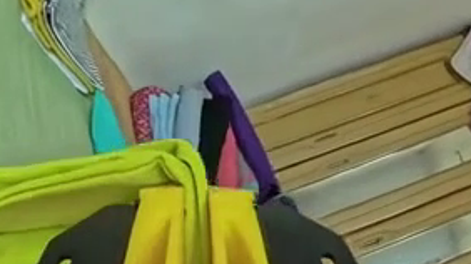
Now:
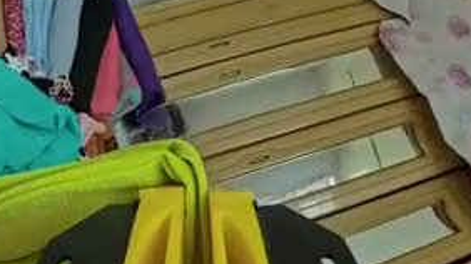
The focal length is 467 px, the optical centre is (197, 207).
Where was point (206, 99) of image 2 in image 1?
[320, 188]
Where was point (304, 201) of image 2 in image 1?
out of view
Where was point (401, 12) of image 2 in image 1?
out of view
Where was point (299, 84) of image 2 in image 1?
[407, 167]
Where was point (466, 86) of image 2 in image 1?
out of view
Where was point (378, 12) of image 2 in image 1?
out of view
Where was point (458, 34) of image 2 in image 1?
out of view
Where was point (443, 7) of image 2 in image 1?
out of view
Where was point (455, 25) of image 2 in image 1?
out of view
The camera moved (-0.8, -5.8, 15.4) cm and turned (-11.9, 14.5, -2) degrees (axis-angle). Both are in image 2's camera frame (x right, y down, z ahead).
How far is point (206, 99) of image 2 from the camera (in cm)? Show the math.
Match in image 1: (320, 188)
Lens distortion: small
With the camera's turn undone = (320, 188) rotated by (11.9, -14.5, 2) degrees = (203, 93)
Shift in y = 93 − 99 = -6 px, too small to triangulate
Estimated depth ≈ 212.7 cm
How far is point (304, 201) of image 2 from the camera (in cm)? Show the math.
Match in image 1: out of view, so can't triangulate
Estimated depth ≈ 209.8 cm
